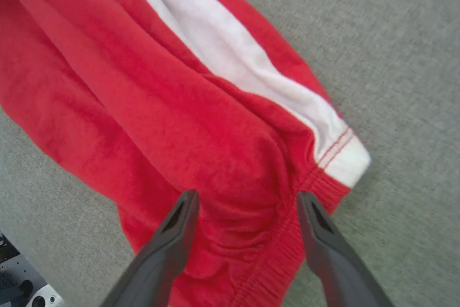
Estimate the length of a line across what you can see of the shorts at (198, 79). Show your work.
Physical span ≈ 12.9 cm
Edges: (80, 179), (268, 21)
Span in the image = √((268 − 80)² + (179 − 21)²) = 246 px
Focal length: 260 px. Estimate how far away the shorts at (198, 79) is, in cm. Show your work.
Depth = focal length × physical span ÷ span in the image = 260 × 12.9 ÷ 246 = 13.6 cm
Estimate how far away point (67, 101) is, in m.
0.144
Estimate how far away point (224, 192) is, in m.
0.115
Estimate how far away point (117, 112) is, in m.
0.131
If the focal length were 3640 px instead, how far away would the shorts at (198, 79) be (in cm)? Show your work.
Depth = focal length × physical span ÷ span in the image = 3640 × 12.9 ÷ 246 = 190.9 cm
